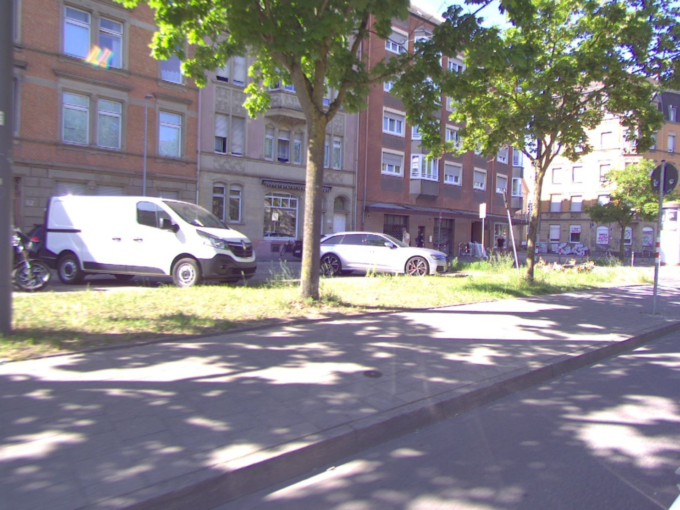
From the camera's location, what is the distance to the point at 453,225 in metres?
35.5

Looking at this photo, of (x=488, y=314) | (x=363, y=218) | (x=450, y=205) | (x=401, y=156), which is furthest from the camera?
(x=450, y=205)

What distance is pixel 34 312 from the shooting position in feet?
20.3

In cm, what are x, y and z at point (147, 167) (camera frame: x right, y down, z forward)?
(-911, -401, 2176)

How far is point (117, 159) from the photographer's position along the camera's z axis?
68.6ft

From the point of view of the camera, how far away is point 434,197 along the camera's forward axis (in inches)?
1312

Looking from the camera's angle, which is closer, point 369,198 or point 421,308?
point 421,308

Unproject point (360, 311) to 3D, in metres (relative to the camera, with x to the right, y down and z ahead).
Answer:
(0.33, 0.87, 7.30)

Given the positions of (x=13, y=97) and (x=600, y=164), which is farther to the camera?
(x=600, y=164)

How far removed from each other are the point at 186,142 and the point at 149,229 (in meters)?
14.3

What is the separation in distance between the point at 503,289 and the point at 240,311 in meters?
6.60

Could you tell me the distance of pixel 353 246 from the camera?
49.0 ft

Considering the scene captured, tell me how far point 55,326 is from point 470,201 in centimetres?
3393

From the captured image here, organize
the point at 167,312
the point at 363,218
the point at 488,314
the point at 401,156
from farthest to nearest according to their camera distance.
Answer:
the point at 401,156, the point at 363,218, the point at 488,314, the point at 167,312

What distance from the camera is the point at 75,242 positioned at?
1045 cm

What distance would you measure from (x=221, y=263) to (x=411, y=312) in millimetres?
4215

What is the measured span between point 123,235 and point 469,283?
330 inches

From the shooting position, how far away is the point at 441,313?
7.59 metres

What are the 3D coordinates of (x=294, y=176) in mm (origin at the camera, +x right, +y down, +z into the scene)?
(-2616, -4395, 26420)

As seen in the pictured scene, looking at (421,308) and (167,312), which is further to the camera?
(421,308)

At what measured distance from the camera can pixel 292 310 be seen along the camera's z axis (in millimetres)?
6975

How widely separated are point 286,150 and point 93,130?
10.2 meters

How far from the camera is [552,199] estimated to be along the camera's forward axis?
54500mm
